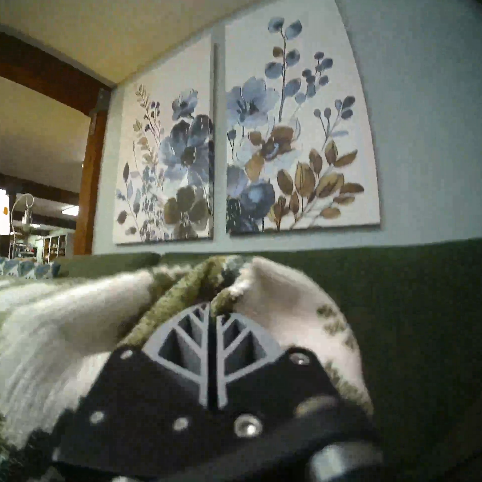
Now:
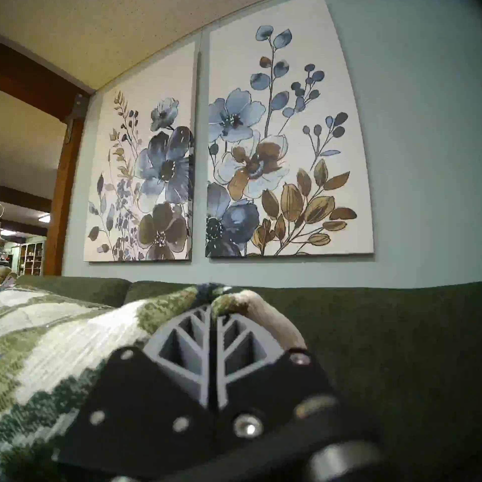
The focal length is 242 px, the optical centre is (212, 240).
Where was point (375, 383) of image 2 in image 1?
[374, 321]
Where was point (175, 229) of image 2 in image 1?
[197, 209]
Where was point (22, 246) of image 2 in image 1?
[46, 239]
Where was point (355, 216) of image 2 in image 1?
[362, 190]
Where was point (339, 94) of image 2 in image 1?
[347, 79]
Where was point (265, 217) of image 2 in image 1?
[280, 195]
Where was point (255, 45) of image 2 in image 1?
[267, 36]
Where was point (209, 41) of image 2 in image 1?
[224, 33]
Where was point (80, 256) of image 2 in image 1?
[109, 238]
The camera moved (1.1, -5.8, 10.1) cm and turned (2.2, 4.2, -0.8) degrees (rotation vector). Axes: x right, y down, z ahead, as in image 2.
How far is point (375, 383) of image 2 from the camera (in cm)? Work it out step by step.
In image 1: (374, 321)
Lens distortion: too large to triangulate
Depth by eye: about 35.2 cm
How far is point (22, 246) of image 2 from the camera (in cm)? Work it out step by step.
In image 1: (46, 239)
Lens distortion: too large to triangulate
Depth by eye: about 680.5 cm
